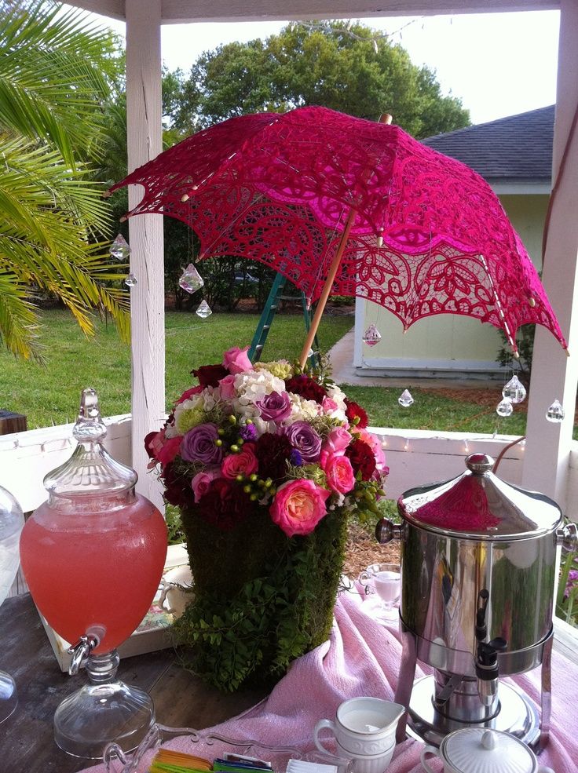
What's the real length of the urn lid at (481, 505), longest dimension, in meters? 0.24 m.
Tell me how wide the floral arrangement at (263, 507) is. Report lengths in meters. 0.34 m.
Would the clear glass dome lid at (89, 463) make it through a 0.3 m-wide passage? Yes.
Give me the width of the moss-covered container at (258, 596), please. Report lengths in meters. 0.30 m.
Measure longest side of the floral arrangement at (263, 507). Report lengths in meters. 0.51 m.
